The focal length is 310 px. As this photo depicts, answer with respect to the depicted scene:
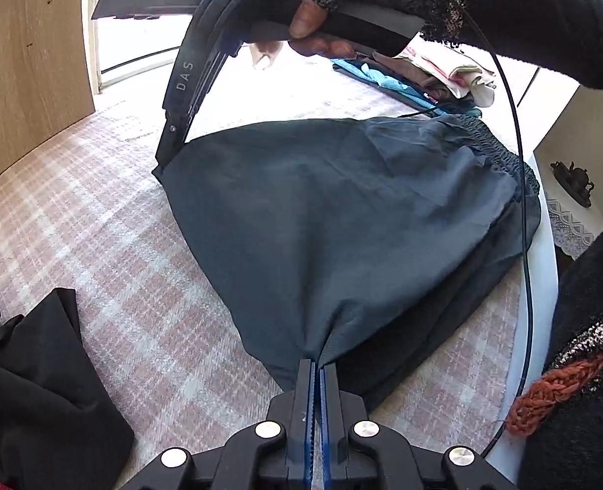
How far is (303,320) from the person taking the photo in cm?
14.4

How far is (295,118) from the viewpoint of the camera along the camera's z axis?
0.387 m

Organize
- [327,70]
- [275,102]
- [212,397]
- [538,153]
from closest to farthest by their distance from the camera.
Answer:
1. [212,397]
2. [275,102]
3. [327,70]
4. [538,153]

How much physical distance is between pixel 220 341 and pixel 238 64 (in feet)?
1.841

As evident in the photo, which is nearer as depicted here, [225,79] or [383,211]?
[383,211]

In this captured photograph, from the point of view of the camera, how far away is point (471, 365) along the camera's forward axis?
187 millimetres

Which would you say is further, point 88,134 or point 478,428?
point 88,134

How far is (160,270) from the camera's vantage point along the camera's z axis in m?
0.199

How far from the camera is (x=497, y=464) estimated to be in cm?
13.5

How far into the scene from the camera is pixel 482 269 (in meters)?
0.231

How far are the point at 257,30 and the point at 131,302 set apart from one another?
0.711ft

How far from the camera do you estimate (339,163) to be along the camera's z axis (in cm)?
24.9

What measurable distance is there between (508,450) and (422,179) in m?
0.250

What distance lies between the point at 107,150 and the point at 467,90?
2.122 feet

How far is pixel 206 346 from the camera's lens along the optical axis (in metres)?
0.169

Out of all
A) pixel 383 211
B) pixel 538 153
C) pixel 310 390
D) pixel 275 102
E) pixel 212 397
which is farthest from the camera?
pixel 538 153

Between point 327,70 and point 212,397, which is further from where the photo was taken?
point 327,70

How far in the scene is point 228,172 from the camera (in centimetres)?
20.8

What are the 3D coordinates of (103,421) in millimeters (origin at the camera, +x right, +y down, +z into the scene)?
(-105, 86, 113)

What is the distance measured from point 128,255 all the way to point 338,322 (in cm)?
16.3

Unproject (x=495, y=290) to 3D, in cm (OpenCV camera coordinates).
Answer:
(18.2, 3.7, 24.2)

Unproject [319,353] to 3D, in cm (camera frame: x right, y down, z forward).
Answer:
(0.8, 4.8, 12.9)

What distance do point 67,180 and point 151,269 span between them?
0.175m
